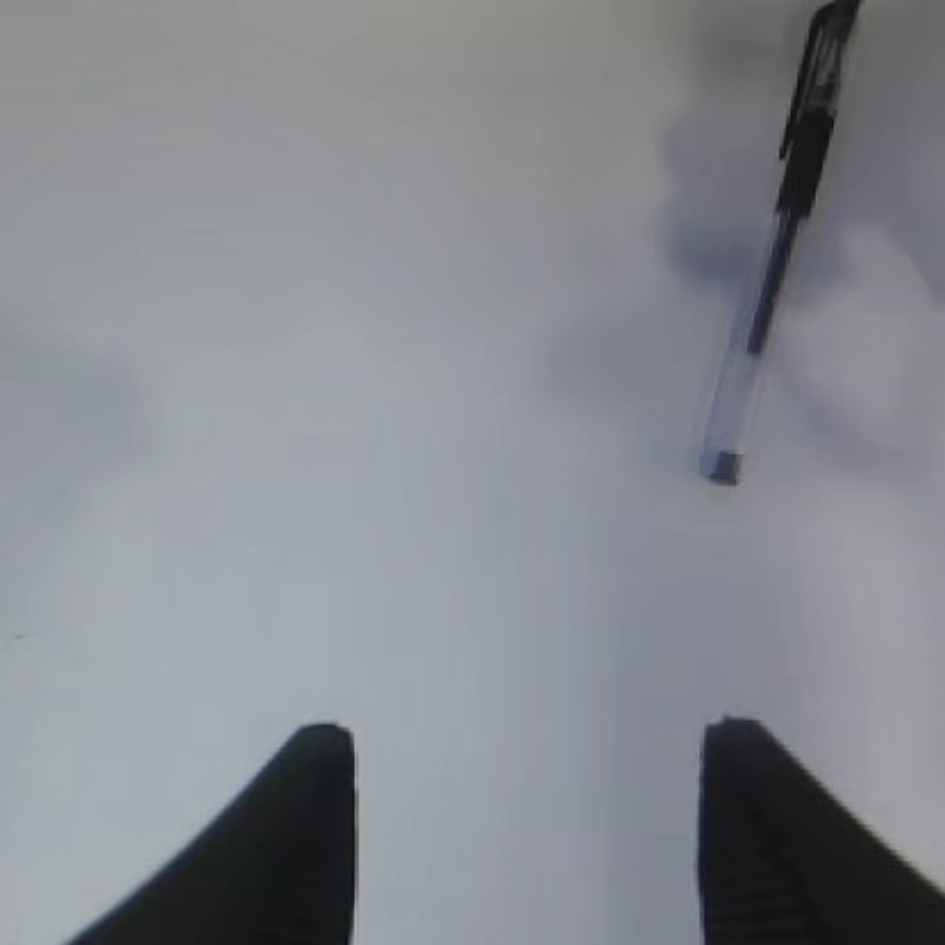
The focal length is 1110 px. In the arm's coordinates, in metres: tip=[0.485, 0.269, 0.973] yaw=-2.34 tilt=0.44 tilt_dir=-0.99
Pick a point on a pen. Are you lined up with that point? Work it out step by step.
Pen: at (818, 78)
Going straight down, the gripper lands at: (445, 663)
Gap right in the image ~ 0.107 m
Gap up in the image ~ 0.173 m
Image right, in the arm's axes = (cos(yaw), sin(yaw)) = (cos(-2.34), sin(-2.34)) = (-0.696, -0.718)
Image up, in the arm's axes = (-sin(yaw), cos(yaw)) = (0.718, -0.696)
Move = gap right * image right + gap up * image up = 0.107 * (-0.696, -0.718) + 0.173 * (0.718, -0.696) = (0.050, -0.197) m
New position = tip + move = (0.485, 0.269) + (0.050, -0.197) = (0.535, 0.072) m
Distance to move = sqrt(0.050**2 + (-0.197)**2) = 0.203 m
Lined up (within 0.02 m)? 0.203 >= 0.02, so no
